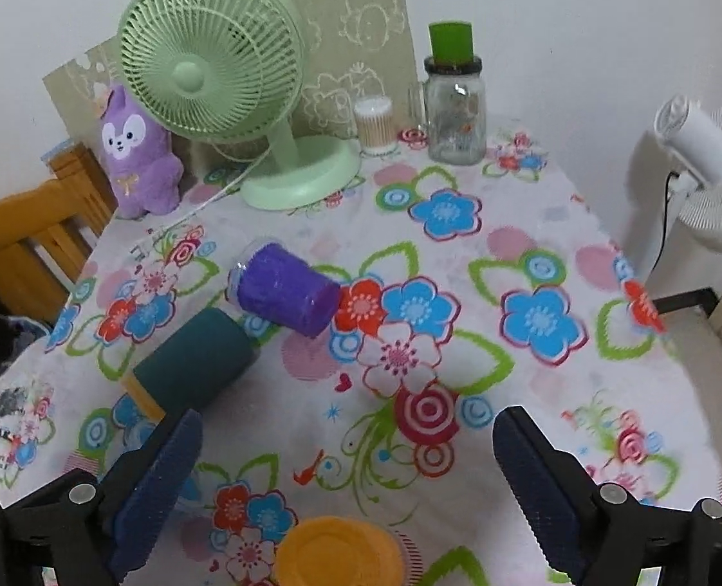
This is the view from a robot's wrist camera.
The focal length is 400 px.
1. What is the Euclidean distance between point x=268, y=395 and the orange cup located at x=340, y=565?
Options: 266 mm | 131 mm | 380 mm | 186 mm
186 mm
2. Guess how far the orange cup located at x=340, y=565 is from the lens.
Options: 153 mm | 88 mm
153 mm
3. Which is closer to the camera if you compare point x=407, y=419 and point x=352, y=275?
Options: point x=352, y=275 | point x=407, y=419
point x=407, y=419
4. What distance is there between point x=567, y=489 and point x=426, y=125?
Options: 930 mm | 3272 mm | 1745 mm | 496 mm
496 mm
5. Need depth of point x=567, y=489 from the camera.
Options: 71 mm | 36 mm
71 mm
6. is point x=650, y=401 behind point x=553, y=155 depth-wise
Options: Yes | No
No
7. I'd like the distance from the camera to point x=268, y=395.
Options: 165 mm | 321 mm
321 mm
